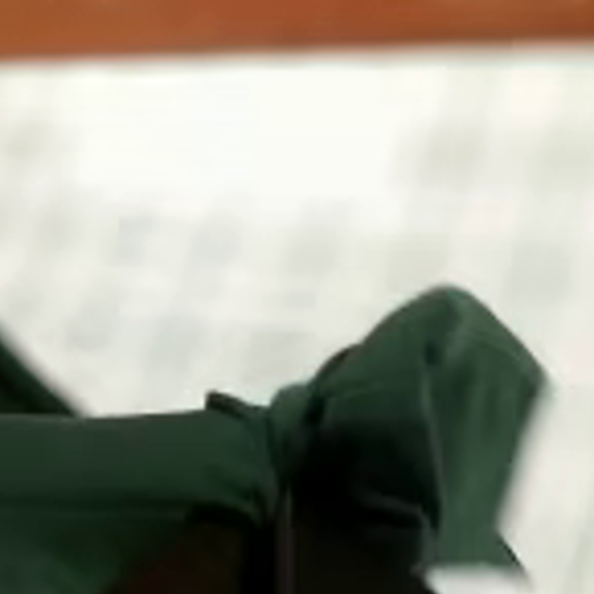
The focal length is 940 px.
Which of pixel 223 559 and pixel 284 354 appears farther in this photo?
pixel 284 354

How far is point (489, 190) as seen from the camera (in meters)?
0.562

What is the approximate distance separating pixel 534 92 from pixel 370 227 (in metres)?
0.126

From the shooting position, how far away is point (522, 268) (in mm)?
534

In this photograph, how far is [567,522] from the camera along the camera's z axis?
47.3cm

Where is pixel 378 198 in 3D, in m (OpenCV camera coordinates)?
(0.051, -0.061, 0.590)

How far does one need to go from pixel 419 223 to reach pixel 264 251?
10.4 centimetres

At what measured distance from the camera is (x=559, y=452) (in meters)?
0.487

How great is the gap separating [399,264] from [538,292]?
8.5cm

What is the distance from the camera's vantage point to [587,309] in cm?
51.1

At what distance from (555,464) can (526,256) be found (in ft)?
0.395

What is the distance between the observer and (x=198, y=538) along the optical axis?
155mm

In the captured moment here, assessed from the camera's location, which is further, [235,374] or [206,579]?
[235,374]

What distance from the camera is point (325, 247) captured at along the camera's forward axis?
592 mm

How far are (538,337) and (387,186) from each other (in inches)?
5.53

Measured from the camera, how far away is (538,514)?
0.478m

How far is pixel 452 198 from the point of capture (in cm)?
56.9

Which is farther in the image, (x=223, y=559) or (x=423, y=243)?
(x=423, y=243)

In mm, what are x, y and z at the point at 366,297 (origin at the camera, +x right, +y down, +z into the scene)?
(42, 0, 568)

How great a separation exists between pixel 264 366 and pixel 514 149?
0.650ft

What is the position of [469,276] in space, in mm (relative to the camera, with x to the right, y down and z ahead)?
(99, -12, 546)
